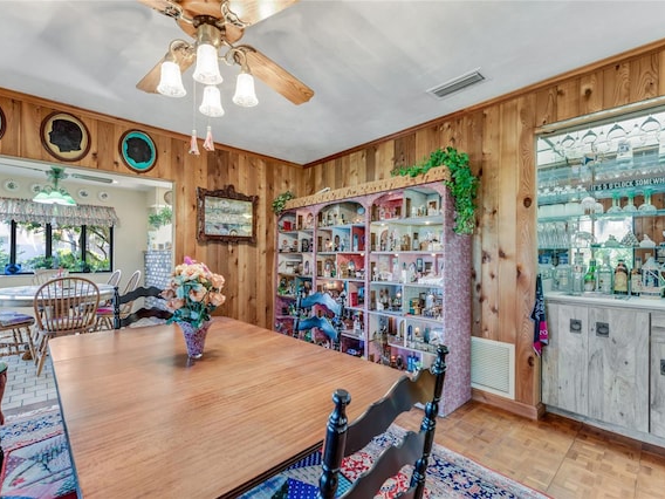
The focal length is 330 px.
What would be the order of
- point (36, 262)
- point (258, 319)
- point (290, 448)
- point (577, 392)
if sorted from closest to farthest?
point (290, 448), point (577, 392), point (258, 319), point (36, 262)

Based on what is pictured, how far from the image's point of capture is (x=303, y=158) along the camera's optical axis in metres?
4.45

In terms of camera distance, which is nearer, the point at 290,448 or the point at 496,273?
the point at 290,448

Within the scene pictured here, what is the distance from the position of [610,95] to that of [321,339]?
3.35m

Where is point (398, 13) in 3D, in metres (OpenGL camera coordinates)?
(0.36, 1.30, -1.80)

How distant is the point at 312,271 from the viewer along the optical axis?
397 centimetres

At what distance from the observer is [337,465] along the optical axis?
60cm

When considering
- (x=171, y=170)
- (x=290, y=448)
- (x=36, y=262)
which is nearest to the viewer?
(x=290, y=448)

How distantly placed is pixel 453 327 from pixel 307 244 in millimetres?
2078

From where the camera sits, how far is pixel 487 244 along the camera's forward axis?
2886mm

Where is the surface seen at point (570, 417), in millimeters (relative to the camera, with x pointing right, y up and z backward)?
(1836, -1298, -2573)

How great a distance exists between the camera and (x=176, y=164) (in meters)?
3.52

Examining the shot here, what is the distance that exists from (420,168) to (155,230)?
629cm

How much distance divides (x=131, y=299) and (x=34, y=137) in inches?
66.4

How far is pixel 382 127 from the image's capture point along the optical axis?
340 centimetres

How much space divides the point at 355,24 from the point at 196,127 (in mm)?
2124

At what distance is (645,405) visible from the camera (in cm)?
220

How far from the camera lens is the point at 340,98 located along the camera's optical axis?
2778mm

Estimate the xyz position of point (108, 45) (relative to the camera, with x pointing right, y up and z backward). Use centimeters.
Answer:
(-143, 130, -203)

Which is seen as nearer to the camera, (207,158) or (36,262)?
(207,158)

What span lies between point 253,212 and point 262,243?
418 millimetres

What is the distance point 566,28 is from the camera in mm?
1975
